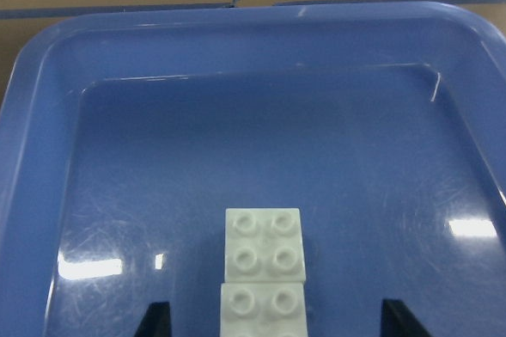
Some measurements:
> What's the horizontal offset of the small white square plastic brick at (263, 316) from the tool tip in this view? Reply in plain English.
From here, 0.5 cm left.
> Depth of the small white square plastic brick at (263, 316) from the viewer? Reply in plain English.
Around 14.9 cm.
